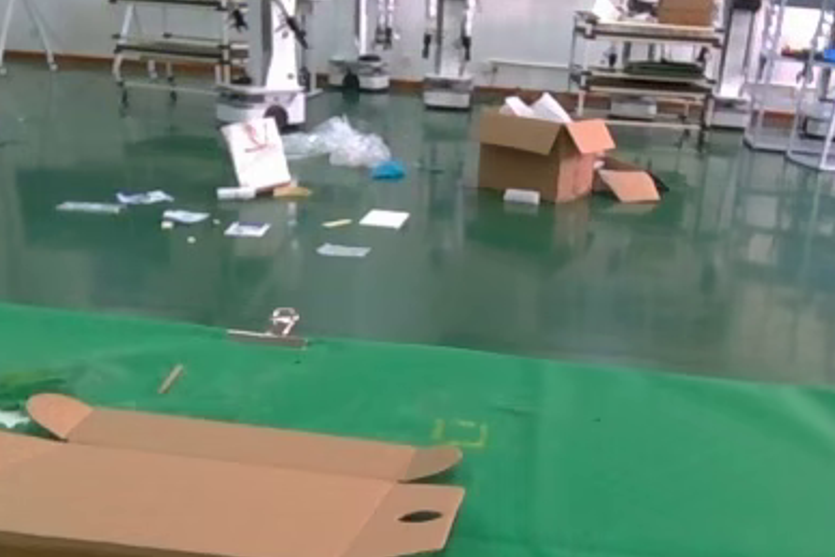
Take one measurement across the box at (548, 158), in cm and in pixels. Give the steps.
True size ≈ 56.9 cm
Edge pixels: (481, 151), (594, 163)
Size in pixels = √((594 - 481)² + (163 - 151)²) = 114 px
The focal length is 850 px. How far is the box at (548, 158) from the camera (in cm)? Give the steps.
Depth = focal length · true size / size in pixels = 850 · 56.9 / 114 = 424.3 cm
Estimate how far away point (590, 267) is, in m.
3.400
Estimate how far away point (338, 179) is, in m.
4.316
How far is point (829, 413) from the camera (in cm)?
70.3
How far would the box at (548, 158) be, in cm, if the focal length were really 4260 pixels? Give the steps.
Depth = focal length · true size / size in pixels = 4260 · 56.9 / 114 = 2126.3 cm
